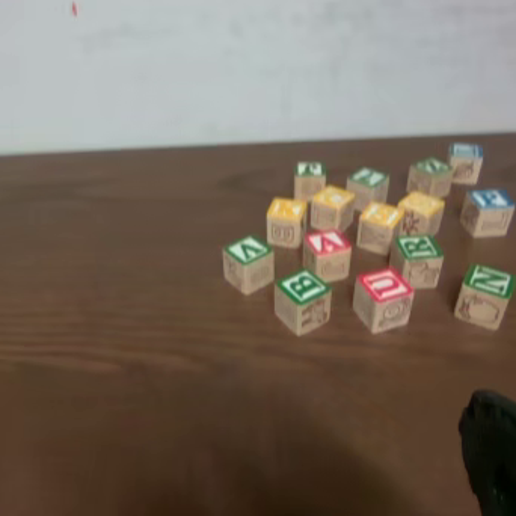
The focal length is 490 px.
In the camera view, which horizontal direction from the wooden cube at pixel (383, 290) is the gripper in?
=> left
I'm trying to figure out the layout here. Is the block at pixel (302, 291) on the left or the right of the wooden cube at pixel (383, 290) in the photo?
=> left
